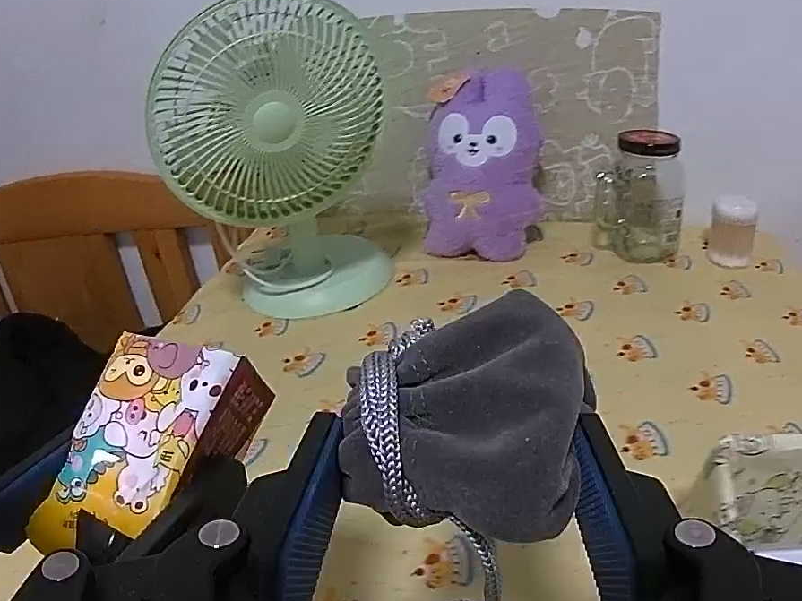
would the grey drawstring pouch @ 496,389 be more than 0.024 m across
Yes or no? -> Yes
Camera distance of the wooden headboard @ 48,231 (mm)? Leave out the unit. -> 821
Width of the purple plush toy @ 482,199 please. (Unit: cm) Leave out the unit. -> 12.3
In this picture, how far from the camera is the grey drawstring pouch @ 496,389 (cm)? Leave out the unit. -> 10.8
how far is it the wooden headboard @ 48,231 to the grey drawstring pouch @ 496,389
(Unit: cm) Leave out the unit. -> 105.3
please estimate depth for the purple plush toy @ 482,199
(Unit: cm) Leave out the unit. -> 61.2
